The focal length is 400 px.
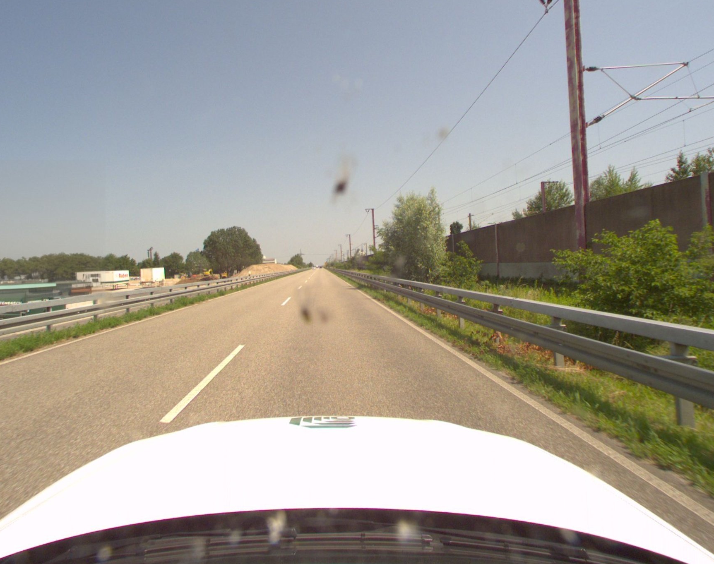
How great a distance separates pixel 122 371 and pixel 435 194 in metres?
21.0

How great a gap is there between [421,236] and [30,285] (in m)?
36.5

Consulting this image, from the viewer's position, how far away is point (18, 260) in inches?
1329

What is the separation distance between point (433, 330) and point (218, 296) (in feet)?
48.8

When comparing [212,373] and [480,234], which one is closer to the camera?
[212,373]

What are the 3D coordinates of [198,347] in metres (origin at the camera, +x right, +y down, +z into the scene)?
(-3.02, 1.23, 7.39)

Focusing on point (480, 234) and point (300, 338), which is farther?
point (480, 234)

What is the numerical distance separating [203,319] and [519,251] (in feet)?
53.8

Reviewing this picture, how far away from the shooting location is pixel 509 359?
6.32 m

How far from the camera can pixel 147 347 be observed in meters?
7.50

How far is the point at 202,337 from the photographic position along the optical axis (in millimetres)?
8352

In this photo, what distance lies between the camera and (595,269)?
30.7ft

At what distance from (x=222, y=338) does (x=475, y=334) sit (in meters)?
5.36

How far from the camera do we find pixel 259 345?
7648 mm

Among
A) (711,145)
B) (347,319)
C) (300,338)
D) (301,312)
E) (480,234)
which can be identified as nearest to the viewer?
(300,338)

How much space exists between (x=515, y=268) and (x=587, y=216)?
616 centimetres

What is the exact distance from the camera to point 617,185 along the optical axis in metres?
58.1

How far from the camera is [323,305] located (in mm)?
15452

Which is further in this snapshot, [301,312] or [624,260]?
[301,312]

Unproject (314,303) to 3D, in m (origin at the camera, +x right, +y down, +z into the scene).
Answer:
(-1.76, 0.85, 16.07)

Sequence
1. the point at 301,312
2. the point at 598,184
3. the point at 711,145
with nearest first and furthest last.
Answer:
the point at 301,312 < the point at 711,145 < the point at 598,184

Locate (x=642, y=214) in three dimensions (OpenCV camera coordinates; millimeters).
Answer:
(8891, -2130, 13591)

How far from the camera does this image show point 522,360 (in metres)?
6.41
